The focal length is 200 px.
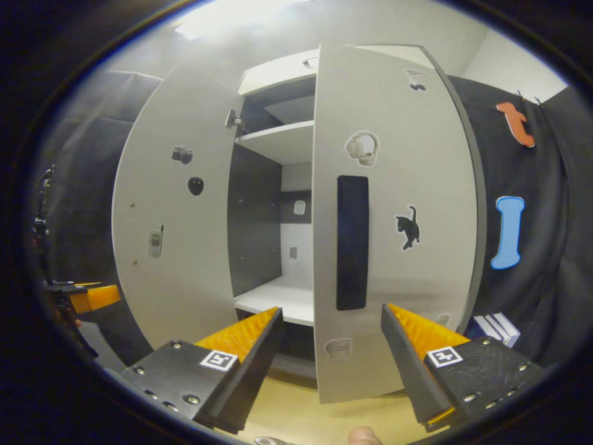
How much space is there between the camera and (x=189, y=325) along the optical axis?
30.0 centimetres

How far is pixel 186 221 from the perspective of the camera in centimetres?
33.0

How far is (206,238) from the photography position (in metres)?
0.379

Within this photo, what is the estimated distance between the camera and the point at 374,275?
0.213m

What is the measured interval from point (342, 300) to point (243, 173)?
0.421 metres

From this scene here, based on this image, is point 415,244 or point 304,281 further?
point 304,281

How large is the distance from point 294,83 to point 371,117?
1.036 feet

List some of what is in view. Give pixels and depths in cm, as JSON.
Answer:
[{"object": "dark vertical handle", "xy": [352, 242], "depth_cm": 21.1}, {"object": "cat sticker", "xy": [407, 227], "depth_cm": 20.8}]

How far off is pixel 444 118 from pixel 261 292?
1.988ft

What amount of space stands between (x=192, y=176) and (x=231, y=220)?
16.3cm

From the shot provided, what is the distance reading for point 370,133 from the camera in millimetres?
210

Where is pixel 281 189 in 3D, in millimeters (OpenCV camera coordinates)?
(-52, -130, 677)

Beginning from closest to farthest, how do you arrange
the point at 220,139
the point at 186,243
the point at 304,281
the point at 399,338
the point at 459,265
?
the point at 399,338, the point at 459,265, the point at 186,243, the point at 220,139, the point at 304,281

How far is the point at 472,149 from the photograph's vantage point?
188 mm

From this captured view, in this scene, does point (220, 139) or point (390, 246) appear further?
point (220, 139)

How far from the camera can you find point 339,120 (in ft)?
0.694

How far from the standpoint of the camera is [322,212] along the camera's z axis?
0.704 ft

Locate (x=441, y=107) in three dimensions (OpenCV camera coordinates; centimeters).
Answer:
(21.7, -21.2, 19.6)
